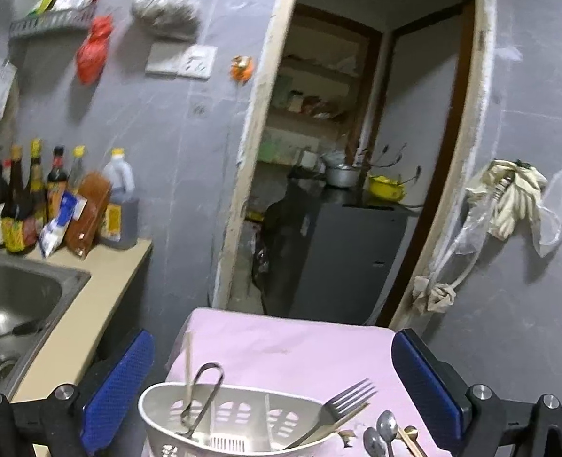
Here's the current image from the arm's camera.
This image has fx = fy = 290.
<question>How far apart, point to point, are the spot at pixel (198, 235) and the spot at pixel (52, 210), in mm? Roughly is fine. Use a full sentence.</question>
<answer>The real-world distance between the spot at pixel (198, 235) and the spot at pixel (52, 210) is approximately 441 mm.</answer>
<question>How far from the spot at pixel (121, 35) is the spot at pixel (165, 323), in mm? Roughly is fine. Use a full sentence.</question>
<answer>The distance separating the spot at pixel (165, 323) and the spot at pixel (121, 35) is roughly 902 mm.</answer>
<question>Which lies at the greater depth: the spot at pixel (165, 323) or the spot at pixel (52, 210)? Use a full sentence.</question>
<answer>When the spot at pixel (165, 323) and the spot at pixel (52, 210) are compared by camera distance, the farther is the spot at pixel (165, 323).</answer>
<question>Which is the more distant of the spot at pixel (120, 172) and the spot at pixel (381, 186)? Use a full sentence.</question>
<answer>Of the spot at pixel (120, 172) and the spot at pixel (381, 186), the one sitting further away is the spot at pixel (381, 186).</answer>
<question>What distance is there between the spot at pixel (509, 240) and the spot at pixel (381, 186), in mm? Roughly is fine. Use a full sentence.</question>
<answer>The spot at pixel (381, 186) lies at a distance from the spot at pixel (509, 240) of about 747 mm.</answer>
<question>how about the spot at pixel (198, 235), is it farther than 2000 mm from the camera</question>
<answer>No.</answer>
